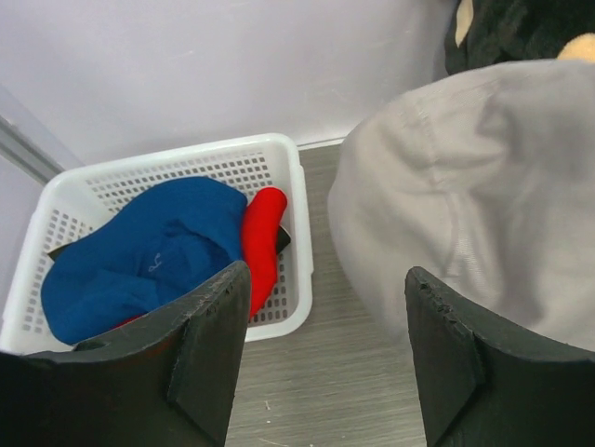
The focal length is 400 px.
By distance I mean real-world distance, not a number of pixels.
1. So how far is the point at <271, 303> from the point at <218, 70>? Reply in plain English.
312 mm
2. In this picture, how far from the camera is the point at <194, 75>? Reply in plain English.
About 543 mm from the camera.
3. What distance is there between the point at <355, 408> and the point at <117, 223>? Reply in plain English.
Best guess: 394 mm.
4. Report the depth value at the point at <135, 91>. Reply in plain English.
That's 558 mm.
